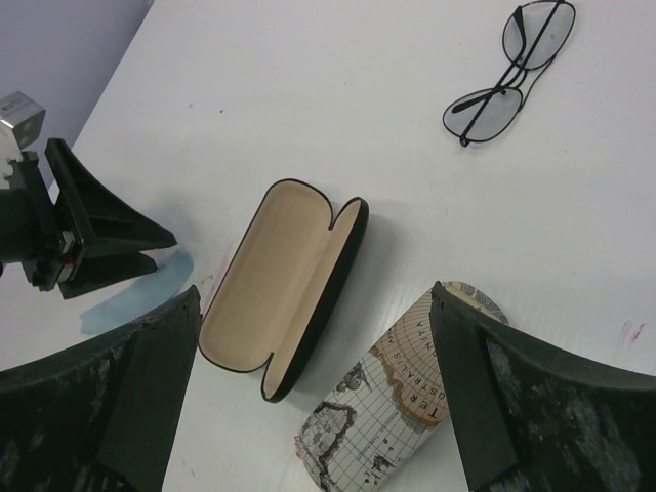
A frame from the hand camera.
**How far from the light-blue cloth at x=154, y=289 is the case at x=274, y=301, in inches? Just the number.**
6.0

